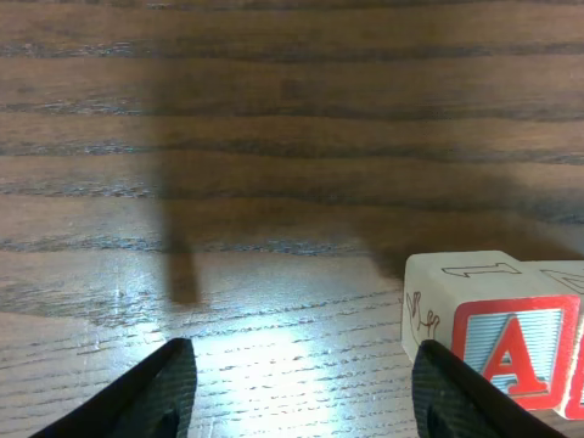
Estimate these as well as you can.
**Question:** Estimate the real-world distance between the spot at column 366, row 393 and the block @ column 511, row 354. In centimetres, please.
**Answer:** 5.1 centimetres

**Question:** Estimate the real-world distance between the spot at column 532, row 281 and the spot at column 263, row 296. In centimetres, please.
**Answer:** 6.8 centimetres

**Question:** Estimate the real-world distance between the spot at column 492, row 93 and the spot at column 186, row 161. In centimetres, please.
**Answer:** 8.1 centimetres

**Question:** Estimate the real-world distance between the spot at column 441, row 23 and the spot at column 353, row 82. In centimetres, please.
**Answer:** 2.6 centimetres

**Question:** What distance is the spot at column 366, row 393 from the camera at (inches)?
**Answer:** 4.8 inches

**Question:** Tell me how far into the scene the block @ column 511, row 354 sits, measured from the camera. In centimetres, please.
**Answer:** 8.4 centimetres

